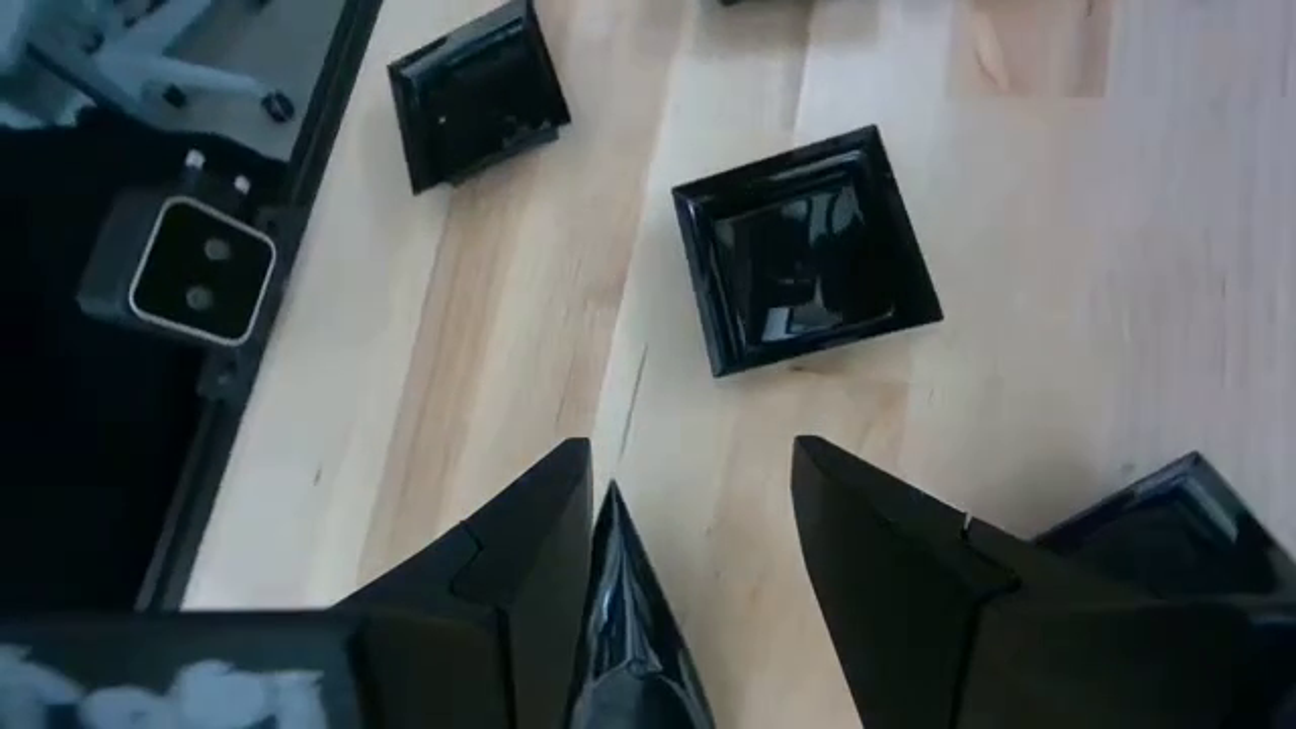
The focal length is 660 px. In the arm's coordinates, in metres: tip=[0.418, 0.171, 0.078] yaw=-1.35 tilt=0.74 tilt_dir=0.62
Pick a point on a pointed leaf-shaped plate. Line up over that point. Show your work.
Pointed leaf-shaped plate: pixel (624, 608)
Where the gripper would land: (780, 517)
Offset right in the image ≈ -0.040 m
Offset up in the image ≈ -0.025 m
Image right, in the arm's axes = (cos(yaw), sin(yaw)) = (cos(-1.35), sin(-1.35)) = (0.219, -0.976)
Image up, in the arm's axes = (-sin(yaw), cos(yaw)) = (0.976, 0.219)
Move = offset right × image right + offset up × image up = -0.040 × (0.219, -0.976) + (-0.025) × (0.976, 0.219) = (-0.033, 0.034) m
Goal = tip + move = (0.418, 0.171) + (-0.033, 0.034) = (0.385, 0.205) m
Distance to move = √((-0.033)² + 0.034²) = 0.047 m
Lined up before moving (within 0.02 m)? 0.047 ≥ 0.02, so no
